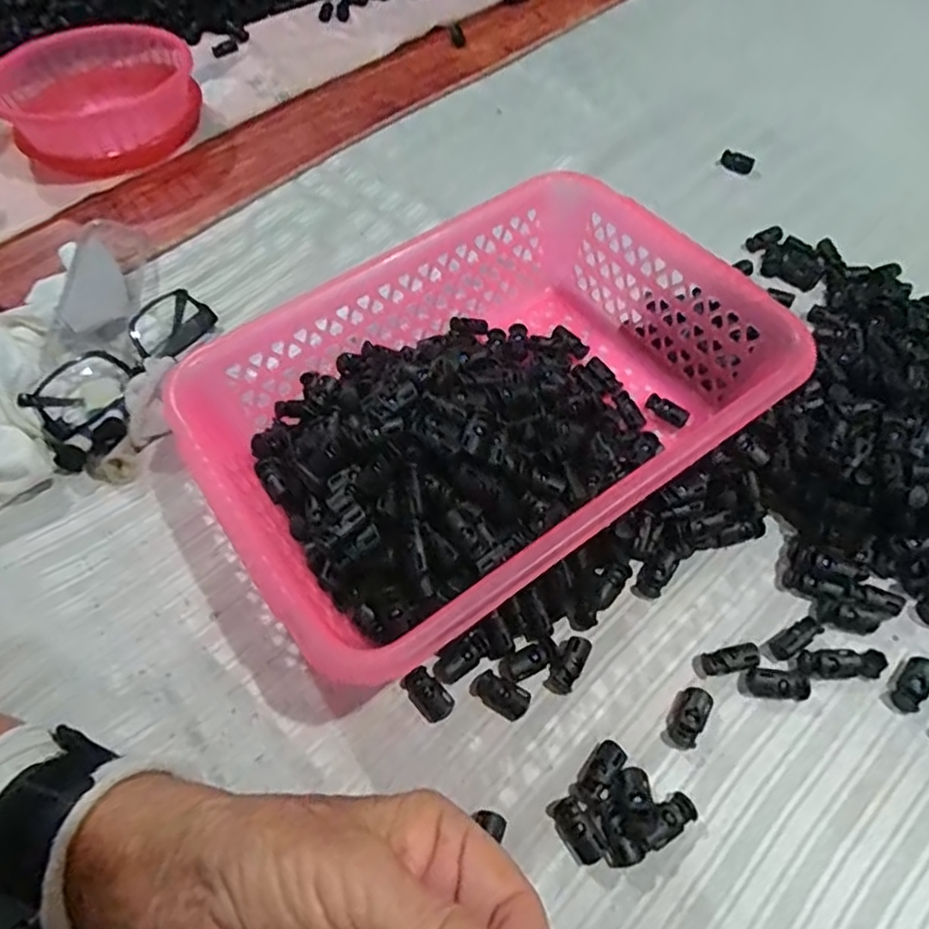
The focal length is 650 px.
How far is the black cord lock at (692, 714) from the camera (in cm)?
30.9
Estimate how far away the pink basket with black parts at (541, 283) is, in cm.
37.0
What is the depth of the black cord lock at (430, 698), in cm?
32.3
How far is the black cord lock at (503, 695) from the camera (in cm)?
31.9
